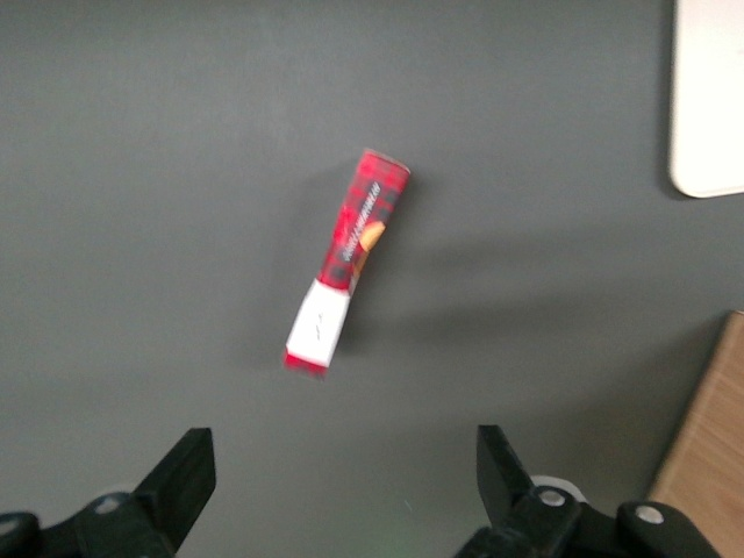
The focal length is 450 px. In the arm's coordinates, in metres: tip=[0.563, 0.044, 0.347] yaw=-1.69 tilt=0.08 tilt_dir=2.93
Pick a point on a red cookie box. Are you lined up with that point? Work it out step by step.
Red cookie box: at (349, 277)
Spot straight below the gripper: (362, 273)
Error right in the image: about -0.011 m
Error up in the image: about 0.000 m
Image right, in the arm's axes = (cos(yaw), sin(yaw)) = (cos(-1.69), sin(-1.69)) = (-0.119, -0.993)
Image up, in the arm's axes = (-sin(yaw), cos(yaw)) = (0.993, -0.119)
Move = error right * image right + error up * image up = -0.011 * (-0.119, -0.993) + 0.000 * (0.993, -0.119) = (0.001, 0.011) m
Target = tip + move = (0.563, 0.044) + (0.001, 0.011) = (0.564, 0.055) m
Distance to move = sqrt(0.001^2 + 0.011^2) = 0.011 m
Lined up (within 0.02 m)? 0.011 < 0.02, so yes
